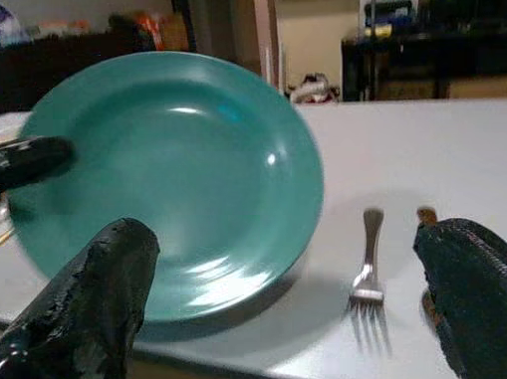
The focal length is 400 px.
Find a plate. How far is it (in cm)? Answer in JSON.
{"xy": [192, 148], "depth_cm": 33.3}
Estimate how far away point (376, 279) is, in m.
0.325
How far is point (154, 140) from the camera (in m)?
0.330
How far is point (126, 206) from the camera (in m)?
0.309
